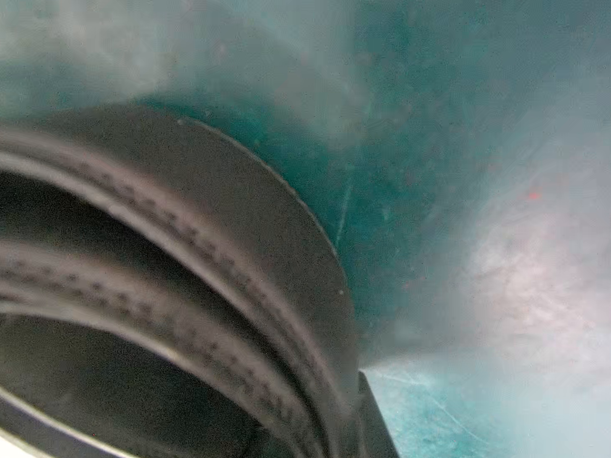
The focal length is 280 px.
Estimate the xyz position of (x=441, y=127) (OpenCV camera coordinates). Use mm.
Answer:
(30, -21, 61)

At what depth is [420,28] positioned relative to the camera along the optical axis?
5.4 centimetres

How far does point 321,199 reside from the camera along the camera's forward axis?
0.077 meters

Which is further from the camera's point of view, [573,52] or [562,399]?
[562,399]

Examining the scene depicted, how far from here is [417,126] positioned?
2.46 inches

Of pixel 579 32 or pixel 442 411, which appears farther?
pixel 442 411

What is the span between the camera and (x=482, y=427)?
107 millimetres

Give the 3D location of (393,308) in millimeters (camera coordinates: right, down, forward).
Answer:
(29, 24, 89)

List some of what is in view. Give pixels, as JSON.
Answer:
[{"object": "half-coiled belt", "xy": [173, 280]}]

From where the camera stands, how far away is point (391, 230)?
0.076 m

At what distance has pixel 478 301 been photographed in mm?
80

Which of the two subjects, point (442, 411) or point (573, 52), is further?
point (442, 411)

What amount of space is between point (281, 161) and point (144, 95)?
39 mm

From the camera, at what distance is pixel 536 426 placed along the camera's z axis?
0.099 m

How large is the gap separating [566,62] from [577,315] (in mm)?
63

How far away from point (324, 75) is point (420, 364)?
9.2 cm

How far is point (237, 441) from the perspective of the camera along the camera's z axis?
9.6cm

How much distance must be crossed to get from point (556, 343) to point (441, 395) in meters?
0.042
